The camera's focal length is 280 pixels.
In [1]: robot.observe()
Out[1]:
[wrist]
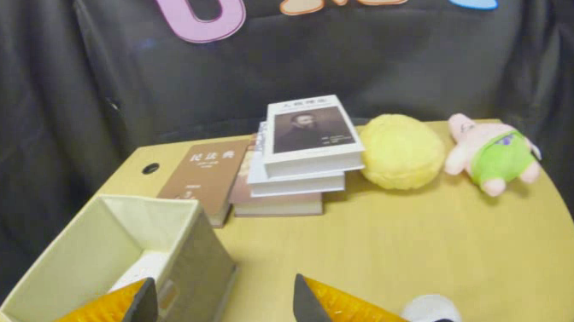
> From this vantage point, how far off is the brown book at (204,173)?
The distance between the lens and the brown book at (204,173) is 58.3 cm.
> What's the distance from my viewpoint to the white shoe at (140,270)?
The camera's distance to the white shoe at (140,270) comes out to 38.9 cm.
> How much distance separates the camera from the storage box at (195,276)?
From the lens, the storage box at (195,276) is about 28.3 cm away.
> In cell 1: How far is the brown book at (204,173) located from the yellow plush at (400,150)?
A straight line from the brown book at (204,173) to the yellow plush at (400,150) would be 39.9 cm long.
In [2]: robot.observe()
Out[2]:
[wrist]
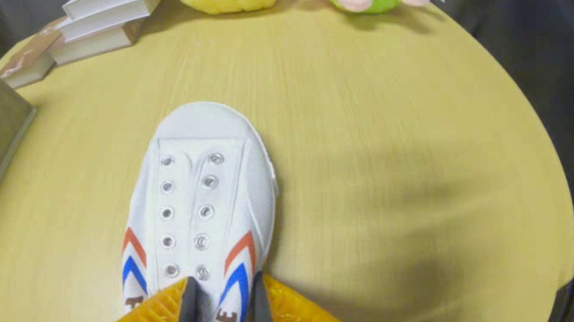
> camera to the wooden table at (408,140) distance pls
Measured from the camera, the wooden table at (408,140) is 23.1 cm away.
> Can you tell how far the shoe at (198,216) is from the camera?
The depth of the shoe at (198,216) is 15.2 cm.
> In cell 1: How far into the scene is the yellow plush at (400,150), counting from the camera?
The yellow plush at (400,150) has a depth from the camera of 46.0 cm.
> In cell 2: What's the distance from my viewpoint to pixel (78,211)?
The photo places pixel (78,211) at a depth of 19.8 cm.
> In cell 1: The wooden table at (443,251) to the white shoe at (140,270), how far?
The real-world distance between the wooden table at (443,251) and the white shoe at (140,270) is approximately 49.5 cm.
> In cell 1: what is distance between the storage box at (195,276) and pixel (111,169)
The Euclidean distance from the storage box at (195,276) to pixel (111,169) measures 86.0 cm.
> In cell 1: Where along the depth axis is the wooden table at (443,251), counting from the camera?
From where the picture was taken, the wooden table at (443,251) is about 36.6 cm away.
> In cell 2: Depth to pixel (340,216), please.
The z-distance from the camera to pixel (340,216) is 19.4 cm.
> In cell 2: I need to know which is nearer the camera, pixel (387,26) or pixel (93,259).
Of the two, pixel (387,26) and pixel (93,259), the one nearest the camera is pixel (93,259).
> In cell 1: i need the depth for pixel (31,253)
Seen from the camera, pixel (31,253) lies at a depth of 56.0 cm.
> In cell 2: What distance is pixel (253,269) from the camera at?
The photo places pixel (253,269) at a depth of 13.9 cm.
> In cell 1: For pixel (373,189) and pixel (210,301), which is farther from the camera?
Comparing pixel (373,189) with pixel (210,301), the object at greater depth is pixel (373,189).
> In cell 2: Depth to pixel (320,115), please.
The distance between the lens and pixel (320,115) is 25.0 cm.
